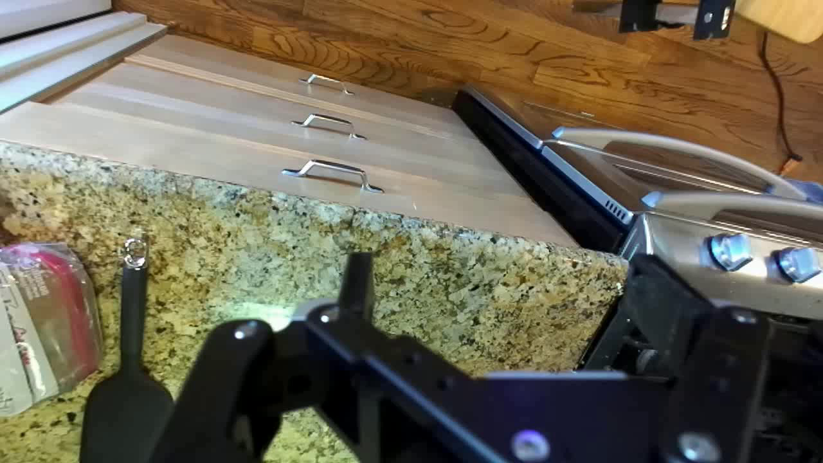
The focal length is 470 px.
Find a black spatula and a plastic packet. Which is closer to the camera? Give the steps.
Black spatula: pixel (131, 321), depth ≈ 51.9 cm
Plastic packet: pixel (49, 321), depth ≈ 44.8 cm
Compare the depths: 44.8 < 51.9
Closer to the camera: plastic packet
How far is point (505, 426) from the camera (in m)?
0.072
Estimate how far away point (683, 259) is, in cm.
62.6
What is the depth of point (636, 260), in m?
0.156
